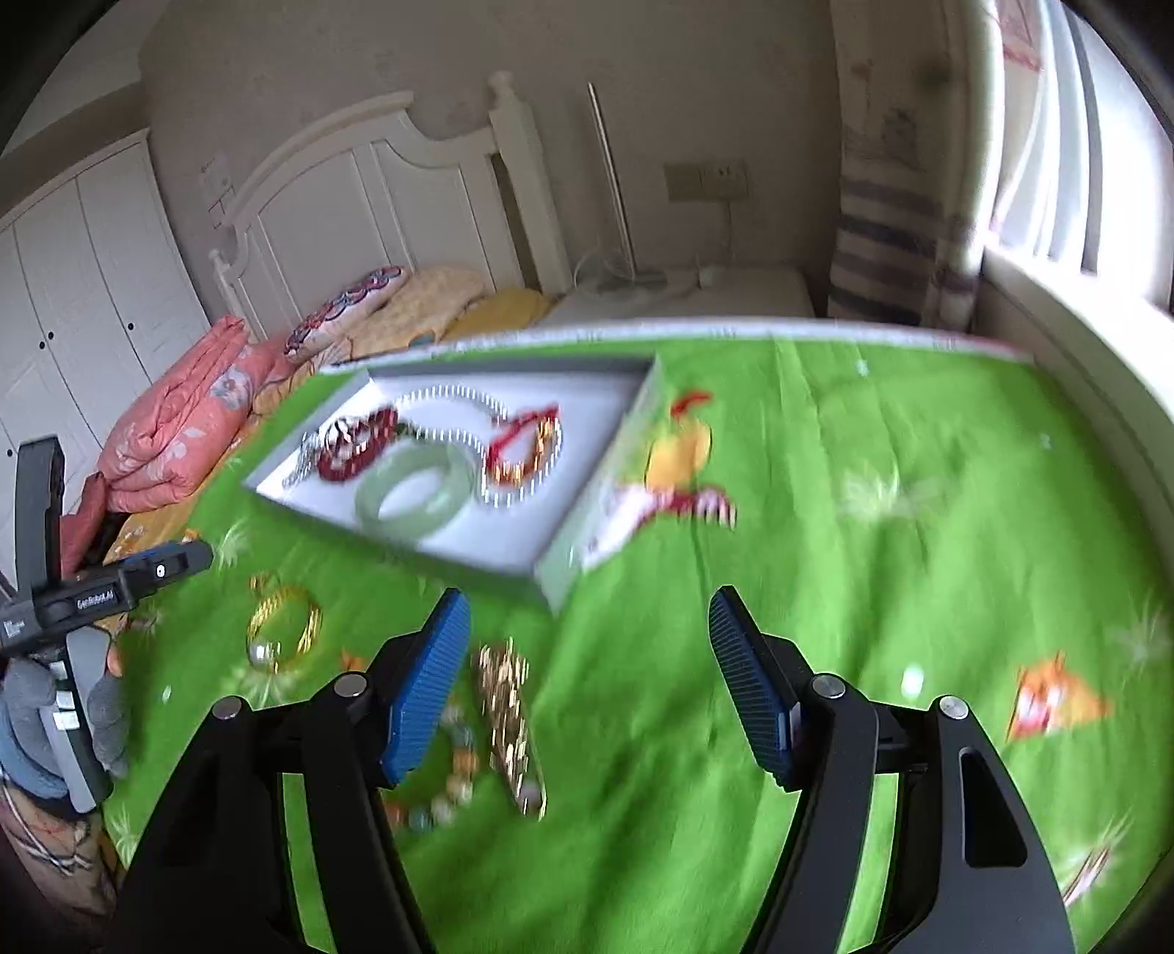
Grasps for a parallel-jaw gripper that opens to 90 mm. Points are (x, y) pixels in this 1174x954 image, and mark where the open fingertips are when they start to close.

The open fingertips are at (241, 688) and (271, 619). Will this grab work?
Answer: Yes

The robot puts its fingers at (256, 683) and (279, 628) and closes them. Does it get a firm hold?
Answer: Yes

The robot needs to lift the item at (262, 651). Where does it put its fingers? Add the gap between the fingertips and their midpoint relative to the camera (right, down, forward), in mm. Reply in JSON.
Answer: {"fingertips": [[249, 676], [276, 629]], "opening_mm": 35, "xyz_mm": [-188, 96, 196]}

